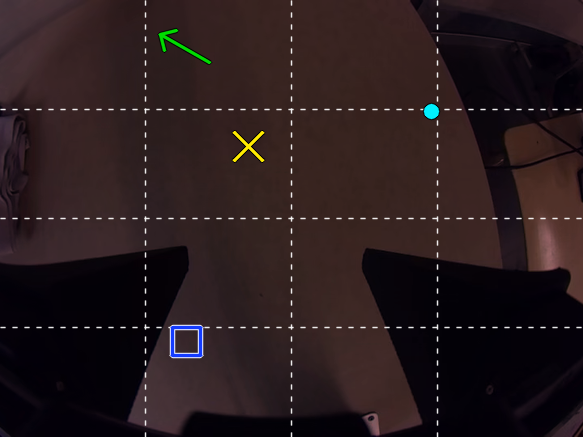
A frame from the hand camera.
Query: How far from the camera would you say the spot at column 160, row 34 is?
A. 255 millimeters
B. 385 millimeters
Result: A.
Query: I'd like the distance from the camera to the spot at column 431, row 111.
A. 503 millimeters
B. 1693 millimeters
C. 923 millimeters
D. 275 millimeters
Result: D.
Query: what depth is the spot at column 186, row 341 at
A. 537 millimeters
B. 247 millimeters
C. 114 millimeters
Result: B.
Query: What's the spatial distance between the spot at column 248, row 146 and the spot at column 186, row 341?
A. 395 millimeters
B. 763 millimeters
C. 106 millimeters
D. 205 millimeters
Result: D.
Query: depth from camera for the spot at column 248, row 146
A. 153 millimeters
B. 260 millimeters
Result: B.
